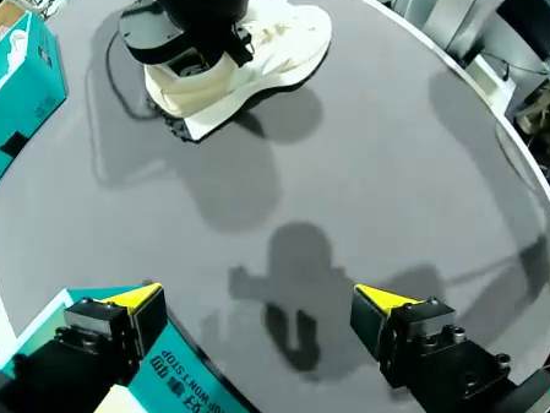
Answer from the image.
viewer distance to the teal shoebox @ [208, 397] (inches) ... 8
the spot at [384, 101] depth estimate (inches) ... 13
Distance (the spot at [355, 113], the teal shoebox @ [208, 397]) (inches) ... 15
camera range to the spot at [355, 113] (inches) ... 13
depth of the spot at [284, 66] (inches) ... 12
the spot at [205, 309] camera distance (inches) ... 11
